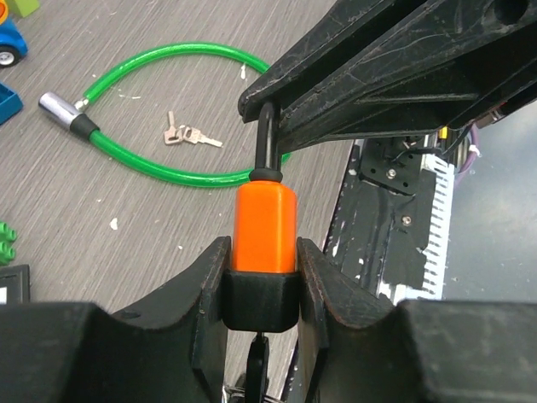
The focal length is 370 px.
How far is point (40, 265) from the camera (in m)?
0.304
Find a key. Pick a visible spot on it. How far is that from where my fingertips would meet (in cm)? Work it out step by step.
Where the fingertips would meet: pixel (259, 244), depth ≈ 14.9 cm
Key: pixel (193, 136), depth ≈ 38.3 cm
Ahead = object depth − fingertip depth = 38.3 − 14.9 = 23.4 cm
Right of the fingertips ≈ -7.4 cm
Down from the fingertips ≈ -8.4 cm
Distance = √(ahead² + right² + down²) = √(23.4² + (-7.4)² + (-8.4)²) = 25.9 cm
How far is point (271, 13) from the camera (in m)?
0.490
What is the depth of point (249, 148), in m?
0.395
